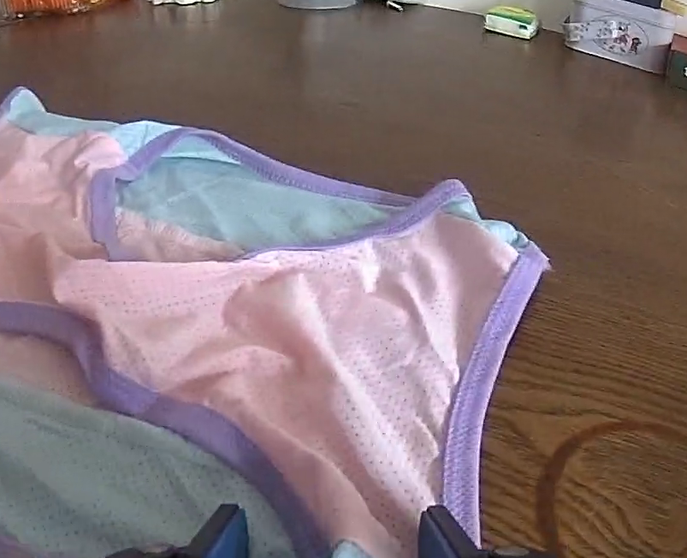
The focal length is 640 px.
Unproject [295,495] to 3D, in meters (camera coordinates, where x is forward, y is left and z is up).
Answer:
(0.167, 0.013, -0.059)

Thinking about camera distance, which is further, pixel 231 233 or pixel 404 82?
pixel 404 82

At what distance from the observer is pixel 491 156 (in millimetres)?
360

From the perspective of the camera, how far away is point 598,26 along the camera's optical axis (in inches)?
21.78

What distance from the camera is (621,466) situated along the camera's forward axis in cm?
18.6

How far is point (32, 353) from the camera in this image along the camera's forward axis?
0.215 metres

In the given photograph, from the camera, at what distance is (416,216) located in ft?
0.912

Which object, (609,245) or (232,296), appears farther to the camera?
(609,245)

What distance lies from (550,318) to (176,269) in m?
0.147

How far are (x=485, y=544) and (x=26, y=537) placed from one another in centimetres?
13.2

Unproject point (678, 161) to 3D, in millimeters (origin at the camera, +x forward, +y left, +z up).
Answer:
(382, -223, 86)

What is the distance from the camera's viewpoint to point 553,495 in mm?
178

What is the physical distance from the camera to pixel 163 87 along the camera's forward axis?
0.449 m

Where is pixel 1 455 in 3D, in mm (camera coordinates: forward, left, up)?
(177, 110, -53)

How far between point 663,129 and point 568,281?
0.797 feet

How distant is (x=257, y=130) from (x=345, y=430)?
246mm

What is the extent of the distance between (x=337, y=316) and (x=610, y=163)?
23.3cm

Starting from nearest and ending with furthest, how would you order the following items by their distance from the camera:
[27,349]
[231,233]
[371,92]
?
[27,349] → [231,233] → [371,92]

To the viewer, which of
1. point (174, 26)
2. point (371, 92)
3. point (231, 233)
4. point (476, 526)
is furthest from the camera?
point (174, 26)

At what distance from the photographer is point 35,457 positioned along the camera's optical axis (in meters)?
0.178

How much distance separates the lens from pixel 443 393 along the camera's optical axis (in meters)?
0.202

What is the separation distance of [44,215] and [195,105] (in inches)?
6.42
